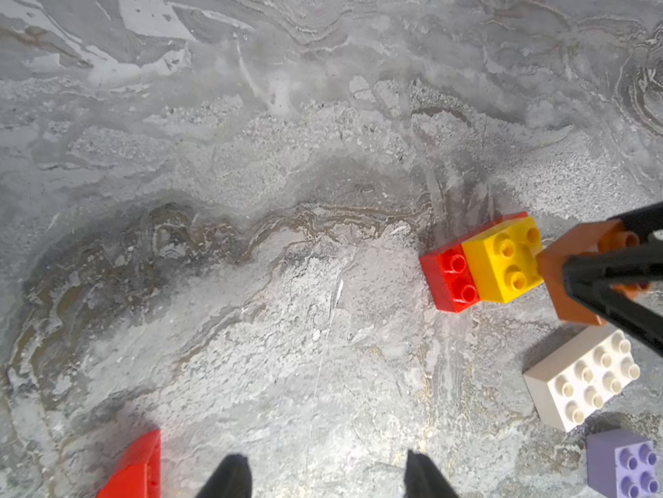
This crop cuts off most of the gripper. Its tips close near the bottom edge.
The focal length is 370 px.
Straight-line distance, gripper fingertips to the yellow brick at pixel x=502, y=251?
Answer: 135 mm
